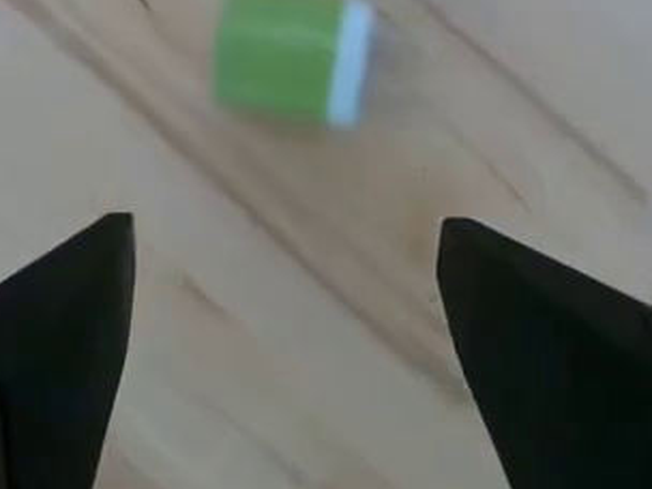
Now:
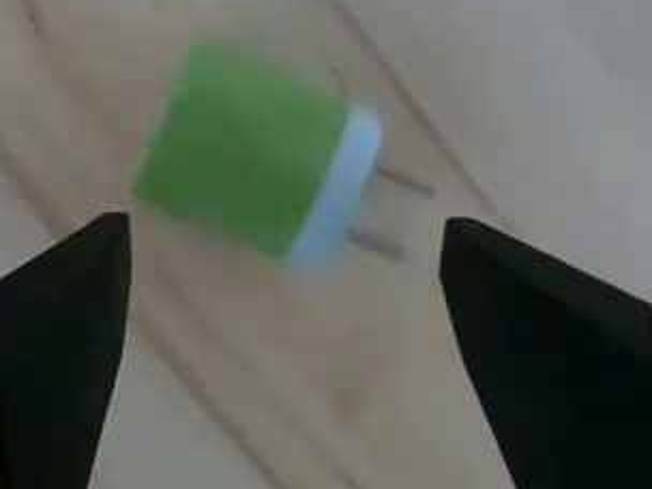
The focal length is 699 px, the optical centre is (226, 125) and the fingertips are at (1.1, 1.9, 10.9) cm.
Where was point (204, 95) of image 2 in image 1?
[240, 15]
